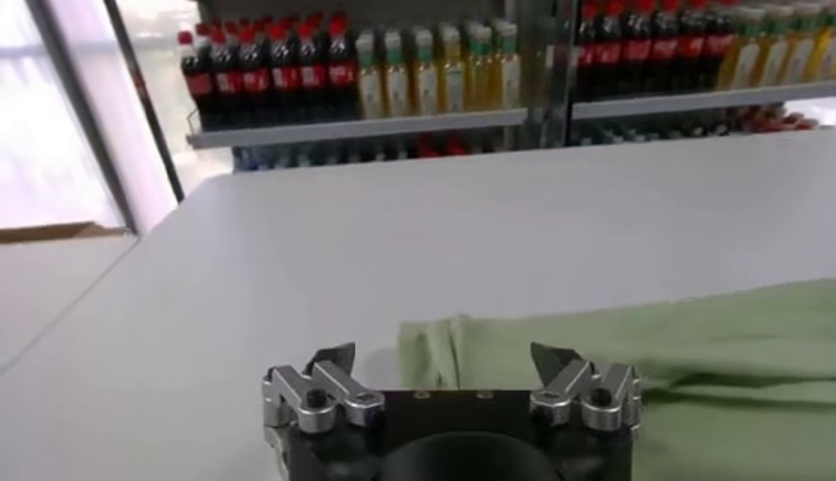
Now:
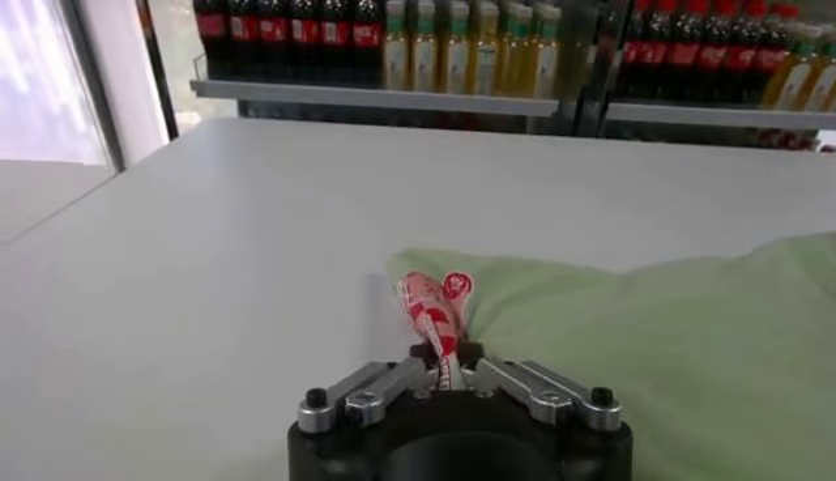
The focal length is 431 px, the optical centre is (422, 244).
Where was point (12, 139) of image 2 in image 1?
[29, 207]
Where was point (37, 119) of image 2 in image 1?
[50, 186]
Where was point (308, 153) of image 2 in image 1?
[295, 199]
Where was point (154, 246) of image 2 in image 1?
[177, 298]
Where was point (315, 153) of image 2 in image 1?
[301, 199]
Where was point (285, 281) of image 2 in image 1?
[283, 313]
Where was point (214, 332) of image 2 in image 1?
[232, 360]
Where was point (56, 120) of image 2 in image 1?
[67, 184]
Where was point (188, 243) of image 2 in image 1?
[204, 292]
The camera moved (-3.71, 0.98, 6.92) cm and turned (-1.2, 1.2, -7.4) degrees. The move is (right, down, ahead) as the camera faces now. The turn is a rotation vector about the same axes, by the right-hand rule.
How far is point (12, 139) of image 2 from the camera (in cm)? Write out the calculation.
Same point in image 1: (29, 207)
Lens distortion: small
Without the rotation = (29, 207) rotated by (1.2, -1.2, 7.4) degrees = (20, 145)
Disparity in x = 20 - 12 = 8 px, too small to triangulate
Estimated depth: about 172.9 cm
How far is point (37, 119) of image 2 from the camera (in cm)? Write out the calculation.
Same point in image 1: (50, 186)
Lens distortion: small
Without the rotation = (50, 186) rotated by (1.2, -1.2, 7.4) degrees = (44, 126)
Disparity in x = 44 - 37 = 7 px, too small to triangulate
Estimated depth: about 168.8 cm
